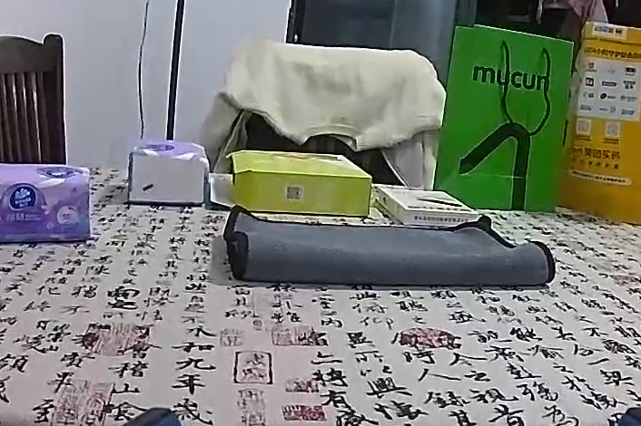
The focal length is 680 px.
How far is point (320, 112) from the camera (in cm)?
174.2
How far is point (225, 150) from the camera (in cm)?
167.9
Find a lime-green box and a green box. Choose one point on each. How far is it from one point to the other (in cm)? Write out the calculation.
Lime-green box: at (270, 180), depth ~ 80.0 cm
Green box: at (507, 91), depth ~ 96.1 cm
Gap across the image ~ 34.4 cm
Depth gap = 96.1 - 80.0 = 16.1 cm
Total distance = sqrt(gap across the image**2 + depth gap**2) = sqrt(34.4**2 + 16.1**2) = 38.0 cm
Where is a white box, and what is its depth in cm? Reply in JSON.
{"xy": [164, 172], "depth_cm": 77.6}
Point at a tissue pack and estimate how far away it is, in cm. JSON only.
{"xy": [3, 201], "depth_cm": 54.5}
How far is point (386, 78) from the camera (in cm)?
176.3
